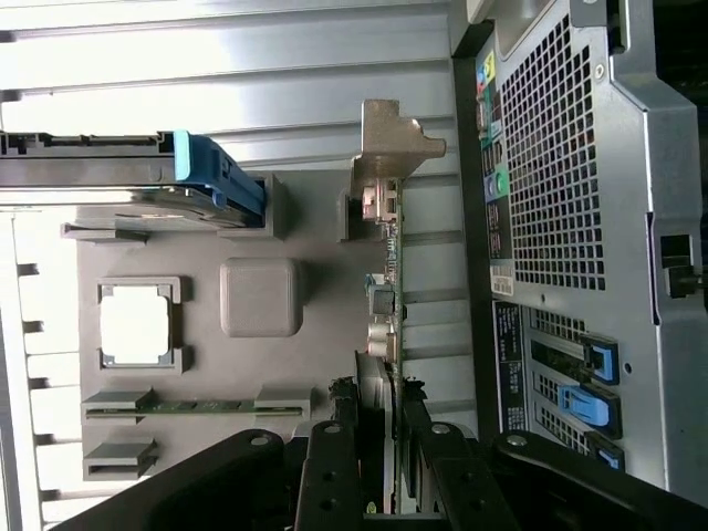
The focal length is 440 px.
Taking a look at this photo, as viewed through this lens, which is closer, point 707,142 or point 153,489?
point 153,489

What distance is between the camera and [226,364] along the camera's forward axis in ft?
0.977

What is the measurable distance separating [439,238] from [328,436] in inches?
8.55

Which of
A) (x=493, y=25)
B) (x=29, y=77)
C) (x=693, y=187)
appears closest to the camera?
(x=693, y=187)

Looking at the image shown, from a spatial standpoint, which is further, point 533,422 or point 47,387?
point 47,387

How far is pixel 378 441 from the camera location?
142mm

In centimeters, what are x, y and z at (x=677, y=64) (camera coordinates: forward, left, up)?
(27.8, -21.0, 13.3)

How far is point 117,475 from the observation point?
10.81 inches

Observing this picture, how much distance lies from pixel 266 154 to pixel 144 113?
90 millimetres

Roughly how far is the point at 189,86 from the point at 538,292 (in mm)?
261

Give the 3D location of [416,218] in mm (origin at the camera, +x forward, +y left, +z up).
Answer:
(302, -44, 36)

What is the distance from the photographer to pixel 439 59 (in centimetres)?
29.7

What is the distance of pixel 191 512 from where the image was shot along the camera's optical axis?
8.2 centimetres

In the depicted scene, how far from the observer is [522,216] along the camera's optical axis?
230mm

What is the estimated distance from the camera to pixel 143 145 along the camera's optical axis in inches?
5.73

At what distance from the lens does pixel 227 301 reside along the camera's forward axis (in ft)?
0.517

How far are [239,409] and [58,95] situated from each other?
0.250 m

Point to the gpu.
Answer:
(385, 278)
